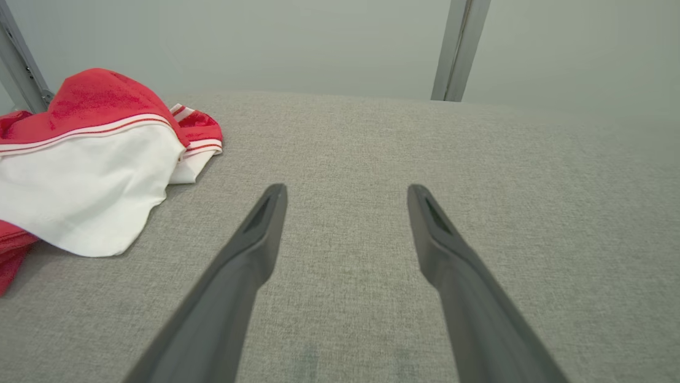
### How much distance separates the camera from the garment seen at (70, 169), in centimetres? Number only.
21.4

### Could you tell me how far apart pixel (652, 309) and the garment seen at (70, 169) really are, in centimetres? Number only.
40.4

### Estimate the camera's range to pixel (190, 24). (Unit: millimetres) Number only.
627

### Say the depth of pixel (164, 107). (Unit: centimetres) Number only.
26.5

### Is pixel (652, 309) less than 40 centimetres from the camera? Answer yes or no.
Yes.

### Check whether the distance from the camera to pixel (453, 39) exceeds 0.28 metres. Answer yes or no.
Yes.

